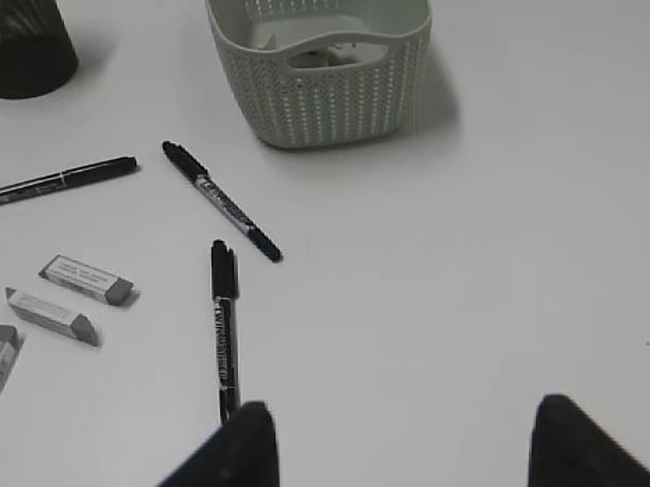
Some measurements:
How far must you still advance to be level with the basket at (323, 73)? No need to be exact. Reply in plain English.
Ignoring sideways offset, the basket is ahead of the fingertips along the gripper's pointing direction by 38 centimetres.
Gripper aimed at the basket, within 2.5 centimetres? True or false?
false
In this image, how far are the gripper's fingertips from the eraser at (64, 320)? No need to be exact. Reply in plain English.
Straight-line range from the fingertips to the eraser at (64, 320): 34 centimetres.
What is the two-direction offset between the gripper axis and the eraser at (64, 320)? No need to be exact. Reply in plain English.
The in-plane displacement from the gripper axis to the eraser at (64, 320) amounts to 19 centimetres left and 10 centimetres down.
